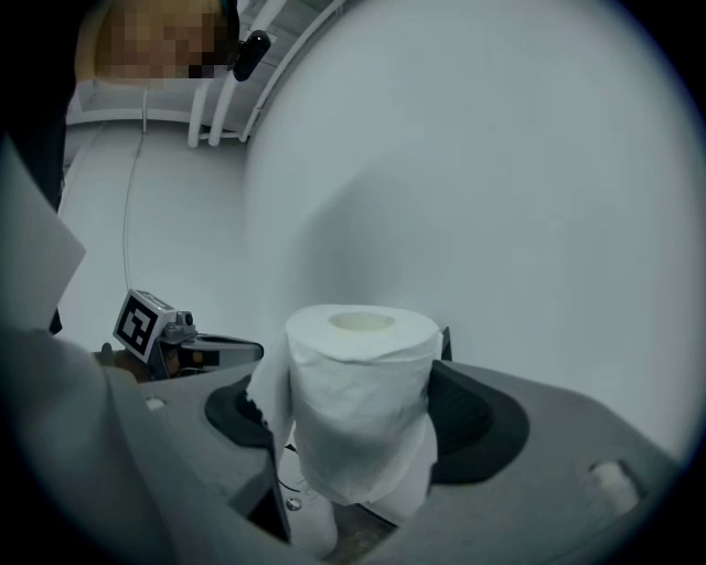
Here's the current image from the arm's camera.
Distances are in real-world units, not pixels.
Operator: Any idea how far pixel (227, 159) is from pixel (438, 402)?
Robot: 181.6 cm.
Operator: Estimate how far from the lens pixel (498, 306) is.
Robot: 16.4 cm.
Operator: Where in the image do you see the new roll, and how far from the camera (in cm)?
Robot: (359, 398), 5.6 cm
